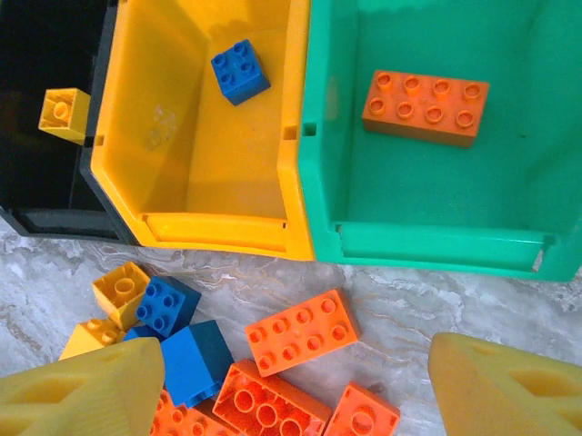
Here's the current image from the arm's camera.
(1) If this photo were rotated 180 degrees, would the green bin @ (492,208) end up left of centre?
Solution: Yes.
(2) After a pan to centre the small square blue brick @ (168,304) that stops halfway, on which side of centre does the small square blue brick @ (168,304) remain, right or left?
Solution: Left.
(3) If the robot turns its camera a little to the right, does the small square blue brick @ (168,304) move toward the middle of the view?
Solution: No.
